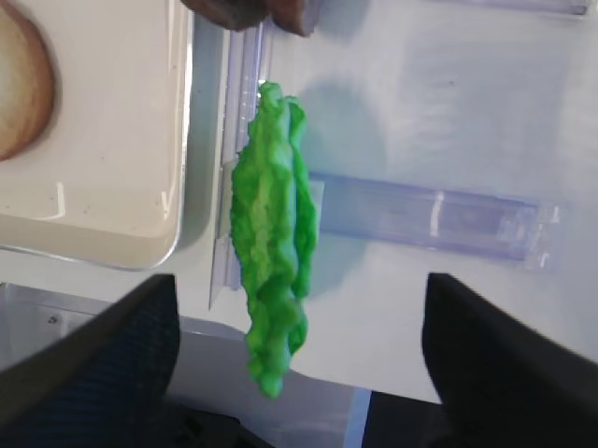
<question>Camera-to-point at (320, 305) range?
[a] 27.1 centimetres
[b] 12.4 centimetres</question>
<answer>[a]</answer>
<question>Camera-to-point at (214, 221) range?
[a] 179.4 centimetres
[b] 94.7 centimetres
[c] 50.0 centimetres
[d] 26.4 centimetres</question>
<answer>[d]</answer>
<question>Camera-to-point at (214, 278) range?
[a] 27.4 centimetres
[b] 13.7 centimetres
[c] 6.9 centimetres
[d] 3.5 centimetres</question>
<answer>[a]</answer>
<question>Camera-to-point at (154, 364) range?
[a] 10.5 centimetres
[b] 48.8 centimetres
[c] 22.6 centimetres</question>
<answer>[a]</answer>
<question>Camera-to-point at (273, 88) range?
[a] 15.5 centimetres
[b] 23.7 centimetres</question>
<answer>[a]</answer>
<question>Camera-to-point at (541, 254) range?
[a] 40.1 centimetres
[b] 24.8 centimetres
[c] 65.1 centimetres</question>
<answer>[b]</answer>
